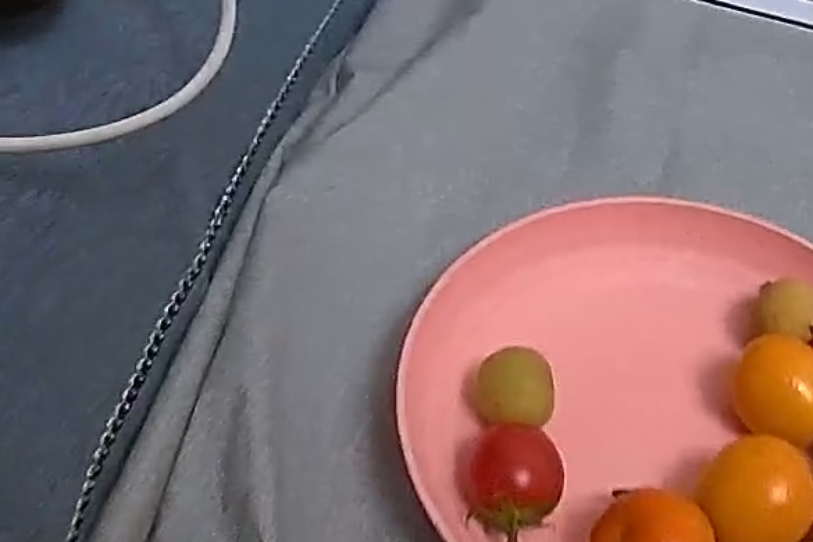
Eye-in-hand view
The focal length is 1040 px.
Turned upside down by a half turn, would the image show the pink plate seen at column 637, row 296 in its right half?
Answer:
no
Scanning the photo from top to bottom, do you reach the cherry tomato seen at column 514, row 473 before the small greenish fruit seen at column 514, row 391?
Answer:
no
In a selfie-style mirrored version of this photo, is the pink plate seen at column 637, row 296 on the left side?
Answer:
yes
